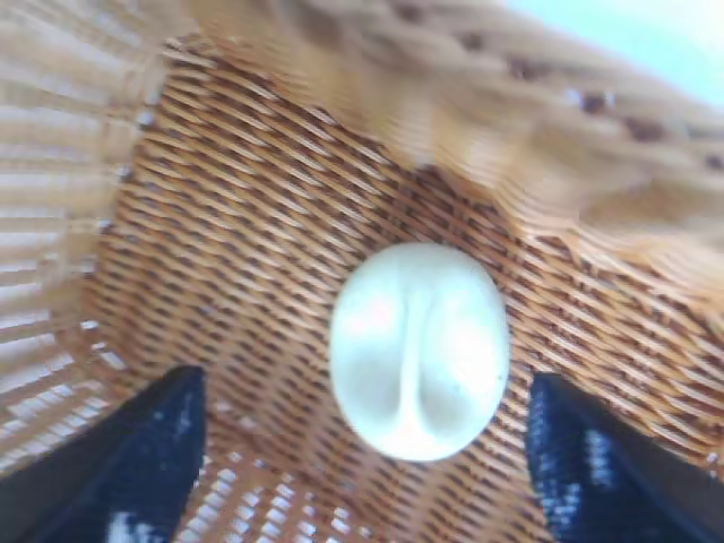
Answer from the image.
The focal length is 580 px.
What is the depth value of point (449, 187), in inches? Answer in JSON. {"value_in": 7.5}
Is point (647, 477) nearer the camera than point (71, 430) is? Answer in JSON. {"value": true}
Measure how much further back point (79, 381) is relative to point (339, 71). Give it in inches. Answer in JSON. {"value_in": 2.6}
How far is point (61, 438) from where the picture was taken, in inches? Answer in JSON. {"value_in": 7.8}
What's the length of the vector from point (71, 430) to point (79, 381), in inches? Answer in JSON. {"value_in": 0.8}
